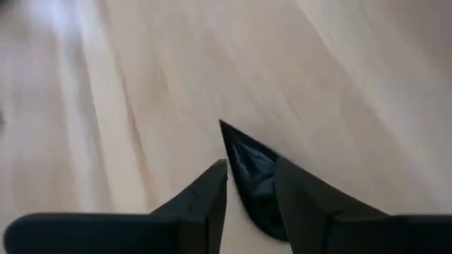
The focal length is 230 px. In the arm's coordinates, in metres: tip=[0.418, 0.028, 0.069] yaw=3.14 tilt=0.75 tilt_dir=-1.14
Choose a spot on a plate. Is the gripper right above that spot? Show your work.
Plate: pixel (256, 180)
Going straight down, the gripper lands at: (271, 177)
Offset right in the image ~ -0.011 m
Offset up in the image ~ -0.001 m
Image right, in the arm's axes = (cos(yaw), sin(yaw)) = (cos(3.14), sin(3.14)) = (-1.000, 0.002)
Image up, in the arm's axes = (-sin(yaw), cos(yaw)) = (-0.002, -1.000)
Move = offset right * image right + offset up * image up = -0.011 * (-1.000, 0.002) + (-0.001) * (-0.002, -1.000) = (0.011, 0.001) m
New position = tip + move = (0.418, 0.028) + (0.011, 0.001) = (0.429, 0.029) m
Length of the move = sqrt(0.011**2 + 0.001**2) = 0.011 m
Lined up (within 0.02 m)? 0.011 < 0.02, so yes
